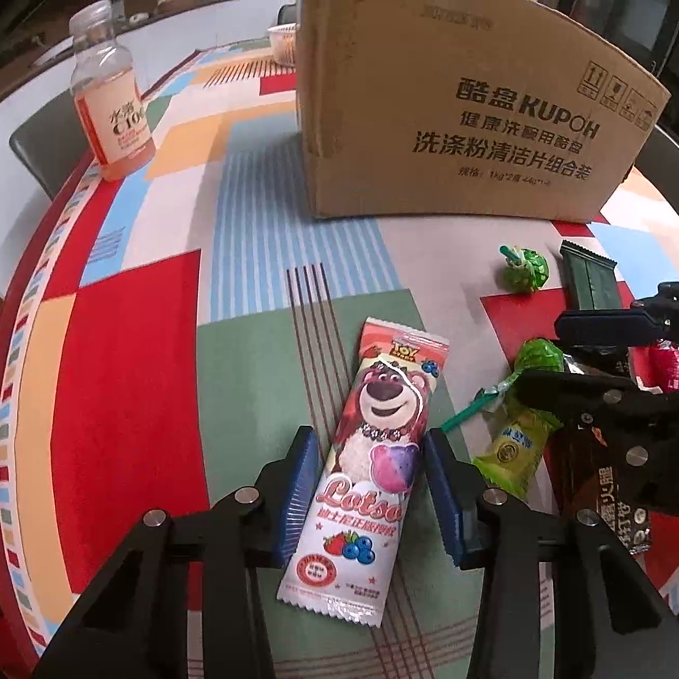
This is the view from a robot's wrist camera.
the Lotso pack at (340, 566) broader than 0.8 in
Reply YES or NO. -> YES.
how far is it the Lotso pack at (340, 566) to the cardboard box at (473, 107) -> It's about 205 mm.
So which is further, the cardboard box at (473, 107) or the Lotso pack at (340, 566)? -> Probably the cardboard box.
